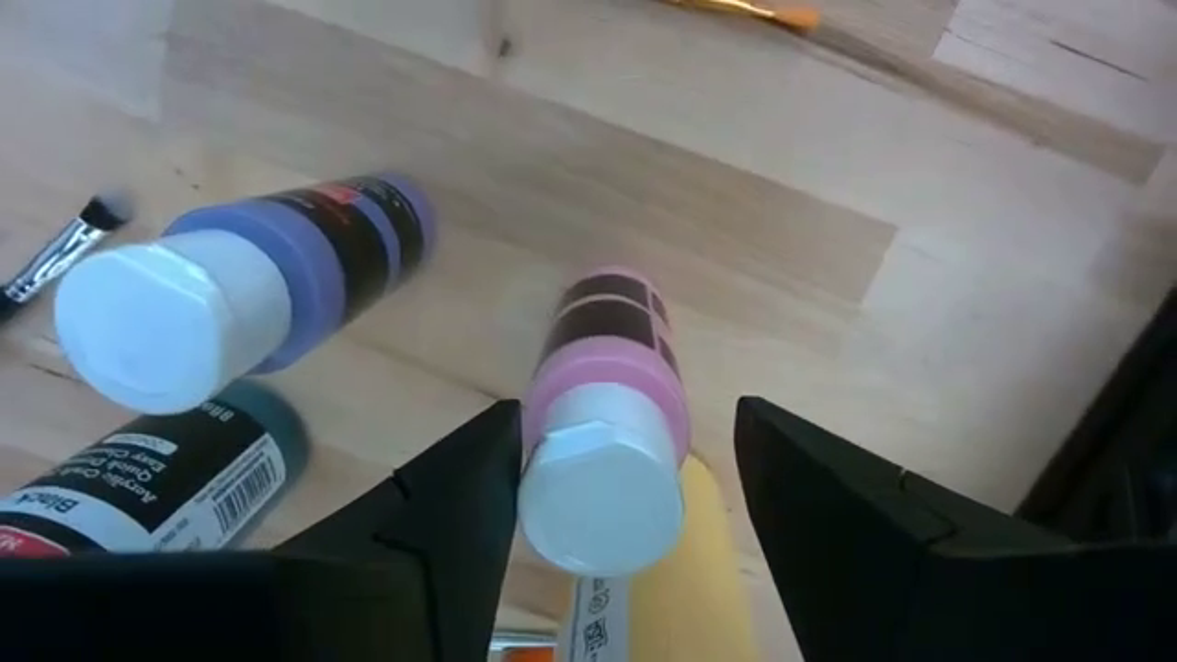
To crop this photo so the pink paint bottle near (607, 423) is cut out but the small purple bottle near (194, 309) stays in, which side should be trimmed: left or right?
Right
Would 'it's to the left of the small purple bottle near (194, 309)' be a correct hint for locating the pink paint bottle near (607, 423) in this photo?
No
